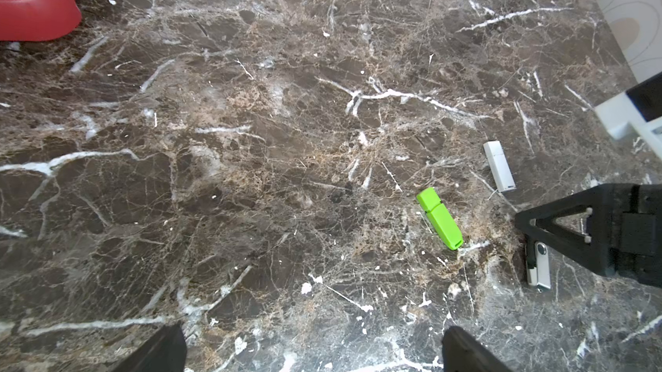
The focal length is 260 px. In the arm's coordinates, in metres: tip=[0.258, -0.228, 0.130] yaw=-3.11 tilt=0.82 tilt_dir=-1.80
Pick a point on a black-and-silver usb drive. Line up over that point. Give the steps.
Black-and-silver usb drive: pixel (539, 267)
Where the gripper would land: (270, 309)
Error right in the picture ≈ 0.276 m
Error up in the picture ≈ 0.031 m
Picture right, in the arm's axes = (cos(yaw), sin(yaw)) = (cos(-3.11), sin(-3.11)) = (-1.000, -0.032)
Picture up, in the arm's axes = (-sin(yaw), cos(yaw)) = (0.032, -1.000)
Move = error right · picture right + error up · picture up = 0.276 · (-1.000, -0.032) + 0.031 · (0.032, -1.000) = (-0.275, -0.040) m
New position = tip + move = (0.258, -0.228) + (-0.275, -0.040) = (-0.017, -0.268) m
Distance to move = √((-0.275)² + (-0.040)²) = 0.278 m
Lined up already (within 0.02 m)? 0.278 ≥ 0.02, so no
